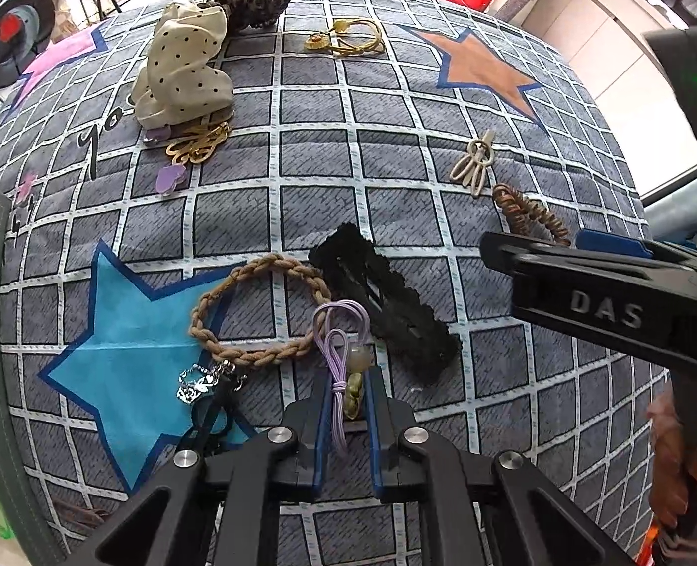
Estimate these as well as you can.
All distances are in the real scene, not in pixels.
Distance, the spot at pixel (223, 386) to the spot at pixel (174, 351)?
0.028 meters
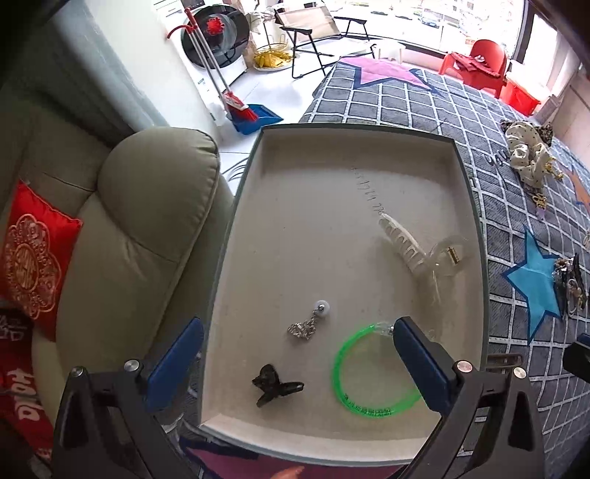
Distance, the spot at pixel (253, 335) to the spot at pixel (361, 255)?
0.111 meters
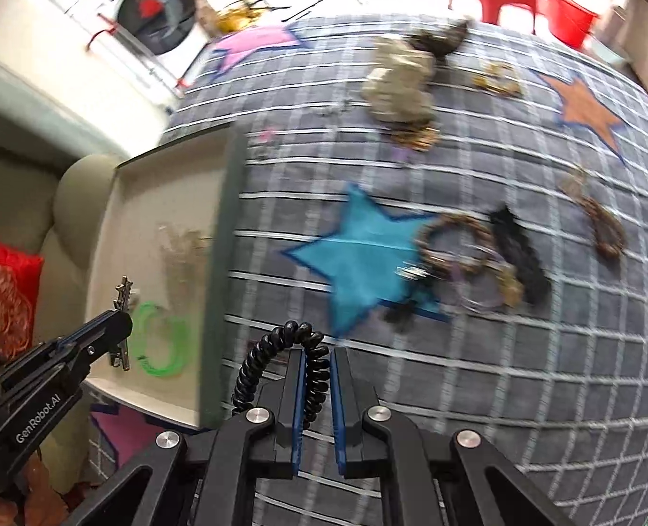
Distance, the spot at pixel (96, 124) to the spot at pixel (383, 196)?
1.046 meters
